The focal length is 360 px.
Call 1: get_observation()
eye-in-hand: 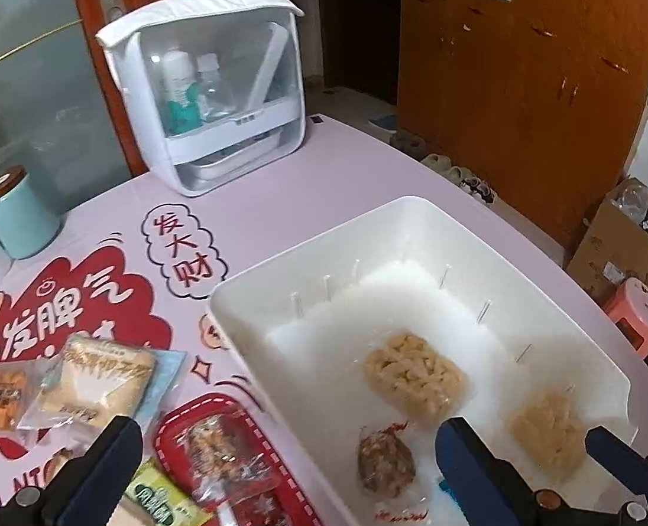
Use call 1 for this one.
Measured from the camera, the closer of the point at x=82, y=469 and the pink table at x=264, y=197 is the point at x=82, y=469.
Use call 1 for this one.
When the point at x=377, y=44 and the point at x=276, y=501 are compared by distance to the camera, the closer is the point at x=276, y=501.
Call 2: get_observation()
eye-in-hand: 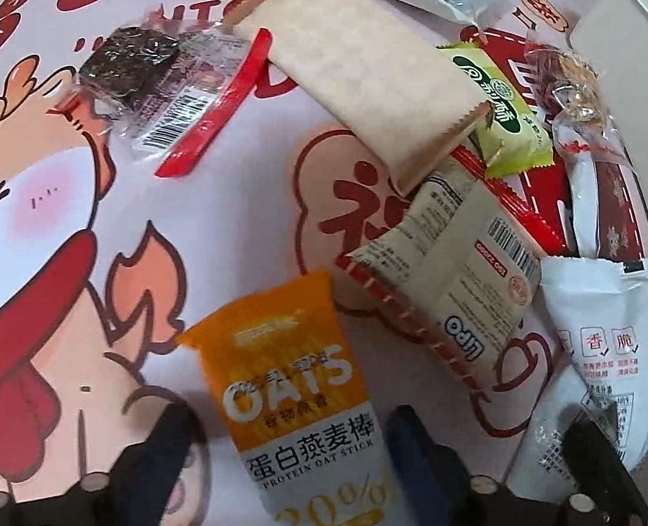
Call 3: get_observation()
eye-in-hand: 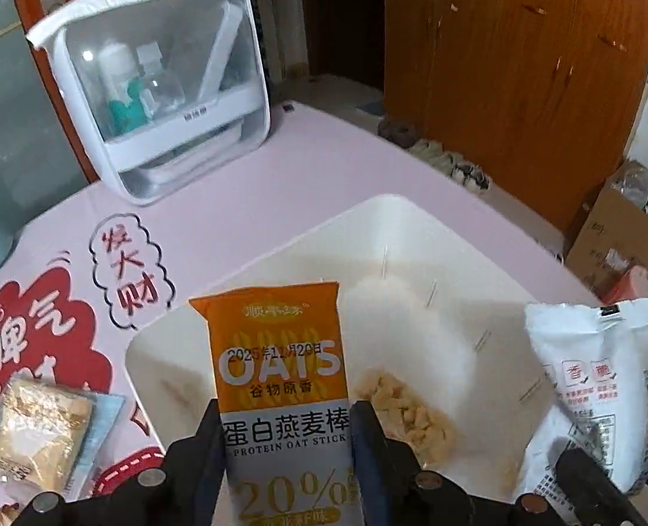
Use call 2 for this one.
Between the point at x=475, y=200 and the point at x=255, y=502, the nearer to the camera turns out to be the point at x=255, y=502.
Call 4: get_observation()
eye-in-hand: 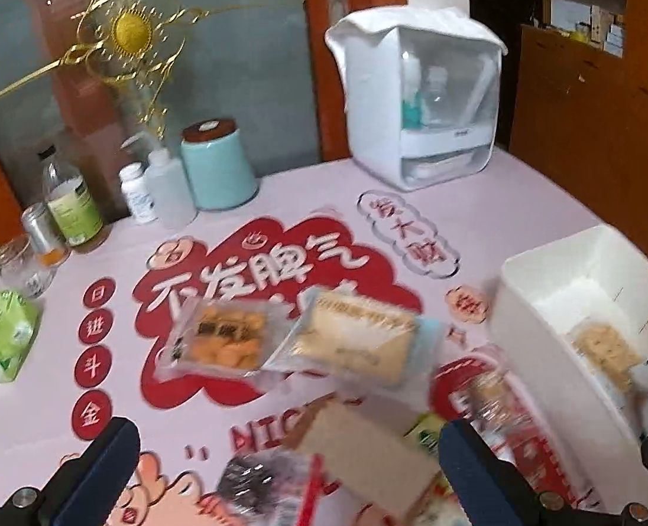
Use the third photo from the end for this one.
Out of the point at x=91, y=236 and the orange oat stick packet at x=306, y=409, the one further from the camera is the point at x=91, y=236.
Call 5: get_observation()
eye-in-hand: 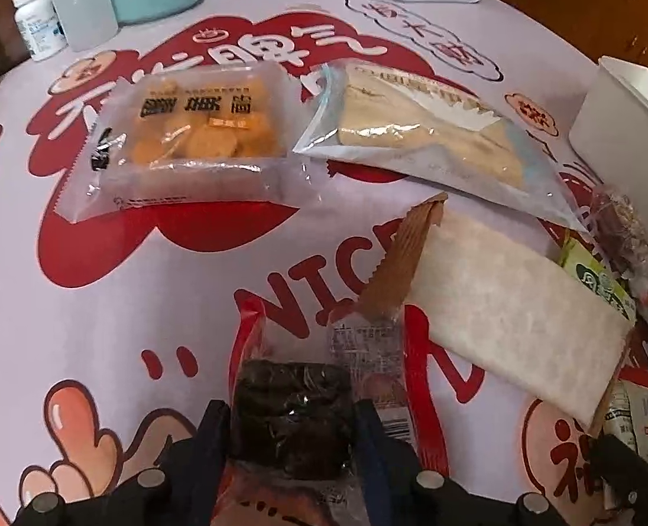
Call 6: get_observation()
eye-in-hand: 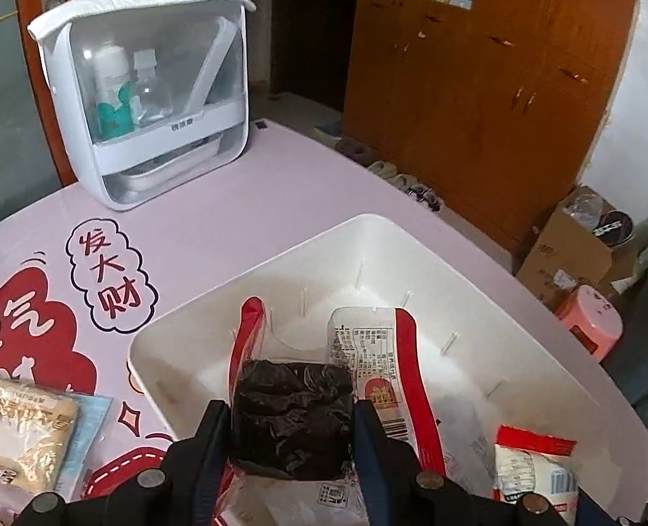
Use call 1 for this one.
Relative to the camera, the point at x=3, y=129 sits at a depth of 422 mm.
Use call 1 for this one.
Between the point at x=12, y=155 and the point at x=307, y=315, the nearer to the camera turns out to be the point at x=307, y=315.
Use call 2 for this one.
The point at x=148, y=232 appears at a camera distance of 129 mm.
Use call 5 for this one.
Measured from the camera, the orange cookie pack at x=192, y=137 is 148 mm away.
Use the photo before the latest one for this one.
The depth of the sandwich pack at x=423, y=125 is 171 mm.
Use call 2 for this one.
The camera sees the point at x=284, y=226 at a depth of 135 mm.
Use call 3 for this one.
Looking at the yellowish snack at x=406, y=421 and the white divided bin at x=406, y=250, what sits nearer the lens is the yellowish snack.
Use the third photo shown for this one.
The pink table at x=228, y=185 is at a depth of 480 mm.
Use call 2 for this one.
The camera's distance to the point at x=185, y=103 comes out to 144 mm.
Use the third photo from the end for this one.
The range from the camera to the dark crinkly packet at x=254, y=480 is 251 mm.
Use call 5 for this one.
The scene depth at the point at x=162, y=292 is 149 mm.
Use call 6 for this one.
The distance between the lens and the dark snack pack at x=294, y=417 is 105 mm.
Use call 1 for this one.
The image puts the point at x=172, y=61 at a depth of 420 mm.
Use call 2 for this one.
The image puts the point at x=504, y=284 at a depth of 123 mm.
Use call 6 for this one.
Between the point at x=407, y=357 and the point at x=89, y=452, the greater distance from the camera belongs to the point at x=89, y=452.
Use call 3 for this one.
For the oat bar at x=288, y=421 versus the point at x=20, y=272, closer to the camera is the oat bar at x=288, y=421.
